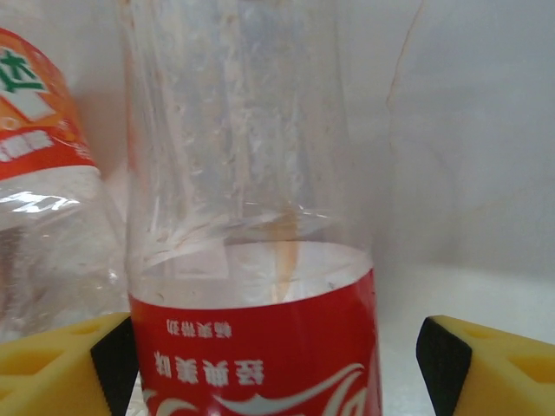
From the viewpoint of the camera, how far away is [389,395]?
11.9 cm

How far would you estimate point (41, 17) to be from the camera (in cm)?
12.9

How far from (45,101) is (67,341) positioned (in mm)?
63

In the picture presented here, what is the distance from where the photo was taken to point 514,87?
0.101m

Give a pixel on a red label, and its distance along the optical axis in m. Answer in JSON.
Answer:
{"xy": [260, 347], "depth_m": 0.062}

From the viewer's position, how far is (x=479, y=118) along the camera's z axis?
0.104 meters

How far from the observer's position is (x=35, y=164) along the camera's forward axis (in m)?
0.084

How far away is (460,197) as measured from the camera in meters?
0.107

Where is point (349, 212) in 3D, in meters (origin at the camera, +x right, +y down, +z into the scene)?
(0.025, 0.002, 0.114)

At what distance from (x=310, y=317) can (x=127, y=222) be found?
0.091 m

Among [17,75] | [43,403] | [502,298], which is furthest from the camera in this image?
[502,298]

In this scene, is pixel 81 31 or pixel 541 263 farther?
pixel 81 31

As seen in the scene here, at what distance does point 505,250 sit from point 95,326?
0.119 m

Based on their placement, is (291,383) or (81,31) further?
(81,31)

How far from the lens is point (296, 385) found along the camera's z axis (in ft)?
0.210

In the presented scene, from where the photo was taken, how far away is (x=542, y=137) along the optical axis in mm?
101

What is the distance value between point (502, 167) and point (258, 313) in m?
0.090

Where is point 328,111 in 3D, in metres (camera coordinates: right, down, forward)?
(0.017, -0.032, 0.112)
